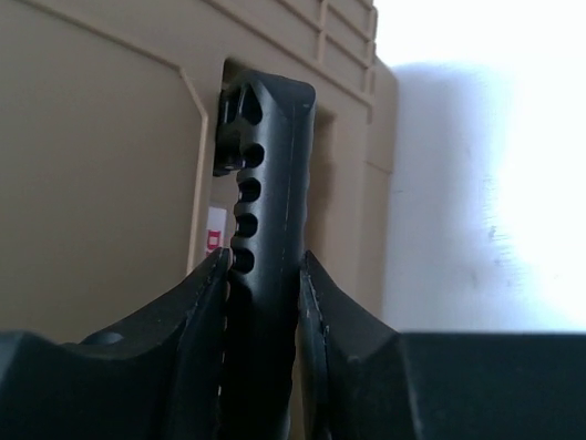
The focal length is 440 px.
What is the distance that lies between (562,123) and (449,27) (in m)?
0.15

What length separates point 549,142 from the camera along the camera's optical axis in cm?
37.0

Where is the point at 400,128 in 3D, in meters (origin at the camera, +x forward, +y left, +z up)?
(0.448, -0.111, 0.095)

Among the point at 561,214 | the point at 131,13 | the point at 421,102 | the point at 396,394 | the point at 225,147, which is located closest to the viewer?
the point at 396,394

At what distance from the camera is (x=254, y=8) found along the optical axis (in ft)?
0.61

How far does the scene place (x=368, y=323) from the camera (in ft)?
0.28

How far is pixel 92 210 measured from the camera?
0.14 m

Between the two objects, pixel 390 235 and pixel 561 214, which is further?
pixel 390 235

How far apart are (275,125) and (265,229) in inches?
1.10

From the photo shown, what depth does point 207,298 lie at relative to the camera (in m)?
0.10

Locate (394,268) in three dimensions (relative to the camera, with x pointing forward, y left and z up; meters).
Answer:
(0.435, -0.101, -0.048)

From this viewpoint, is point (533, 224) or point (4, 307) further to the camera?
point (533, 224)

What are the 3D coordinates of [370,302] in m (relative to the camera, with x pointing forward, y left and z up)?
(0.423, -0.075, -0.079)

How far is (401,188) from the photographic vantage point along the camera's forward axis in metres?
0.44

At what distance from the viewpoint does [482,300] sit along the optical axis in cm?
38.7

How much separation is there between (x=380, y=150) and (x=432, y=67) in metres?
0.10

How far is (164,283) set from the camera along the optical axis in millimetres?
155

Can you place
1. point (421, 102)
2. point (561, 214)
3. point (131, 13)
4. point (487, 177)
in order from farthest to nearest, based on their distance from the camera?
point (421, 102) → point (487, 177) → point (561, 214) → point (131, 13)

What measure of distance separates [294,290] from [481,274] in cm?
31.9

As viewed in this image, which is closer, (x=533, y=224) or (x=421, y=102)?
(x=533, y=224)

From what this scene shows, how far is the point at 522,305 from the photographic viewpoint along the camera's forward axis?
14.50 inches

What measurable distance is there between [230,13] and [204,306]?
0.424 ft

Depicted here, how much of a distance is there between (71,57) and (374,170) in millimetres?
333
